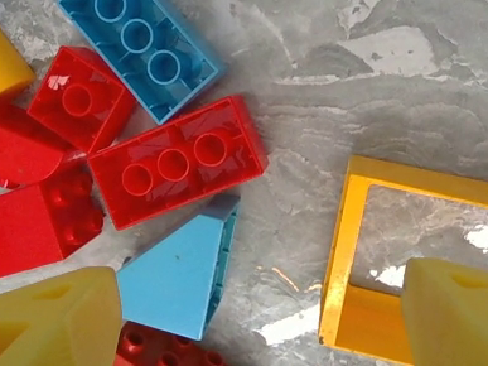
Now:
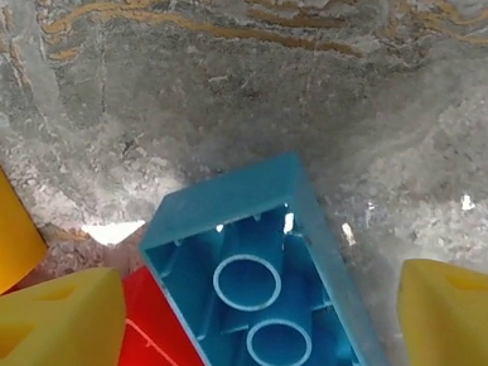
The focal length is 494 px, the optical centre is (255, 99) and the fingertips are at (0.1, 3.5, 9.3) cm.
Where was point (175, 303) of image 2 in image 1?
[79, 25]
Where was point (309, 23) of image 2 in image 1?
out of view
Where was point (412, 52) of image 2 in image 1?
out of view
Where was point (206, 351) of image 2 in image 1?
[102, 51]
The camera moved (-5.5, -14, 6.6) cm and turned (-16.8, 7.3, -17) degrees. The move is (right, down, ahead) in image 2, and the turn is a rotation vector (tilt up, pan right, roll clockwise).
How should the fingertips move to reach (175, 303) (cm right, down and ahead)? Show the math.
Match in image 1: (79, 25)
Lens distortion: small
Corrected for the turn = (79, 25) rotated by (16.8, -7.3, 17) degrees = (39, -212)
Disparity in y = -212 - 303 = -515 px
Pixels from centre = -212 - 99 = -311 px
Depth = (focal length * move down - pixels from centre * move ahead) / disparity = (494 * (-14) - (-311) * 6.6) / (-515) = (-6916 - (-2052.6)) / (-515) = -4863.4 / (-515) = 9.4 cm
Right of the camera = (x - centre x) * depth / focal length = (175 - 255) * 9.4 / 494 = -1.5 cm
Down from the camera = (y - centre y) * depth / focal length = (303 - 99) * 9.4 / 494 = 3.9 cm
Offset = (right, down, depth) - fingertips = (-1.5, 3.9, 9.4) - (0.1, 3.5, 9.3) = (-1.6, 0.4, 0.1) cm
Is that point where the fingertips would close? yes
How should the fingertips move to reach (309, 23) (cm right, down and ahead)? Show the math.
Match in image 1: out of view, so can't triangulate
Depth ≈ 9.9 cm
Right of the camera = (x - centre x) * depth / focal length = (309 - 255) * 9.9 / 494 = 1.1 cm
Down from the camera = (y - centre y) * depth / focal length = (23 - 99) * 9.9 / 494 = -1.5 cm
Offset = (right, down, depth) - fingertips = (1.1, -1.5, 9.9) - (0.1, 3.5, 9.3) = (1.0, -5.0, 0.6) cm
Is that point where the fingertips would close? no
